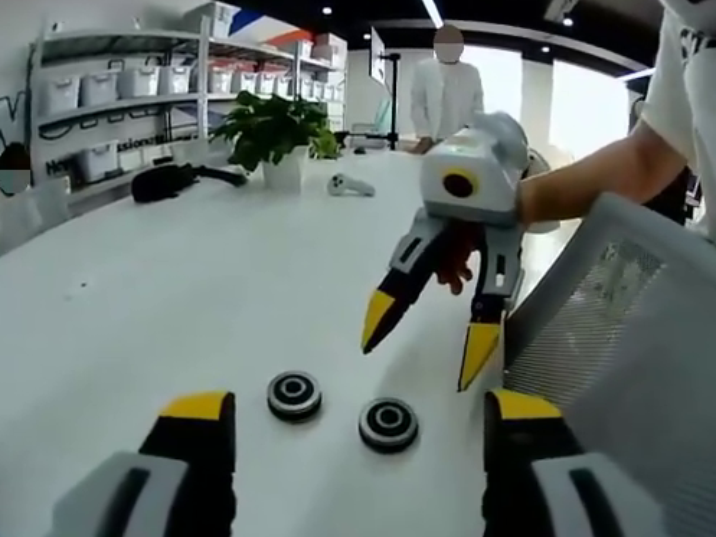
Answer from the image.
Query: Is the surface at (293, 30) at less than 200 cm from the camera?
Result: No.
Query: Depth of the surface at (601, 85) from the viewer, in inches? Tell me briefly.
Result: In this image, the depth of the surface at (601, 85) is roughly 135.8 in.
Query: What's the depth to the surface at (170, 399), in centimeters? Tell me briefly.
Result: The z-distance from the camera to the surface at (170, 399) is 21.4 cm.
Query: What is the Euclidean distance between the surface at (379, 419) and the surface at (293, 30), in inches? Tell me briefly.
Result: A string stretched from the surface at (379, 419) to the surface at (293, 30) would measure 193.2 in.
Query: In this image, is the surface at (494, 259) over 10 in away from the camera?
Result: No.
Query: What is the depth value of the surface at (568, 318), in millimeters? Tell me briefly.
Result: From the lens, the surface at (568, 318) is about 249 mm away.
